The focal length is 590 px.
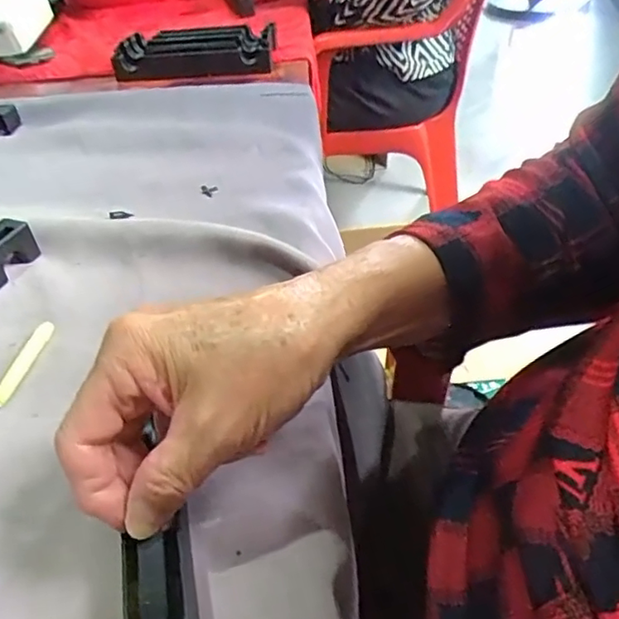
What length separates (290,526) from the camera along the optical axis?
0.869 ft

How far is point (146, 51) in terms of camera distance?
2.347ft

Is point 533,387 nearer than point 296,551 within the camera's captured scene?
No

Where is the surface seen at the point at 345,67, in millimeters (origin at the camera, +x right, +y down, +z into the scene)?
(59, -405, 982)

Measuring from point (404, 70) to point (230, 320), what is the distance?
88.5cm

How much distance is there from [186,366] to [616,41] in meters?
2.69

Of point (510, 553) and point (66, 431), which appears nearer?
point (66, 431)

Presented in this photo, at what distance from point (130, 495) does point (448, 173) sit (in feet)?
3.49

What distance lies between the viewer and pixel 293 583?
24.8 centimetres

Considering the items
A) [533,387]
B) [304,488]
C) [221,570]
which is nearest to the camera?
[221,570]

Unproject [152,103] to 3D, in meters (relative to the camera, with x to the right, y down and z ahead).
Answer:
(-0.173, -0.227, 0.639)

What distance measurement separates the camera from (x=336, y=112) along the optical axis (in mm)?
1010

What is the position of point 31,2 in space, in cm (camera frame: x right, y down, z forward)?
(-41.5, -45.8, 85.5)

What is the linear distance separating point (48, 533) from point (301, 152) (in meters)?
0.38

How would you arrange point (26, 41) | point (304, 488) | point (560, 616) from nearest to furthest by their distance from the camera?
point (560, 616) → point (304, 488) → point (26, 41)

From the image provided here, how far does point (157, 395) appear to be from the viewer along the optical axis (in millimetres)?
222

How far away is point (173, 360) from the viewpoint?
22.0 centimetres

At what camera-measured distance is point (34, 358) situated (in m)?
0.35

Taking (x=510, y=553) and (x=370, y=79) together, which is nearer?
(x=510, y=553)

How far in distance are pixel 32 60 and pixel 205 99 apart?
12.52 inches

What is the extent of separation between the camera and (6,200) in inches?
20.47

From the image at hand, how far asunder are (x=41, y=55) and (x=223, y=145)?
0.44m

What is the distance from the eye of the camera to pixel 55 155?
568 mm
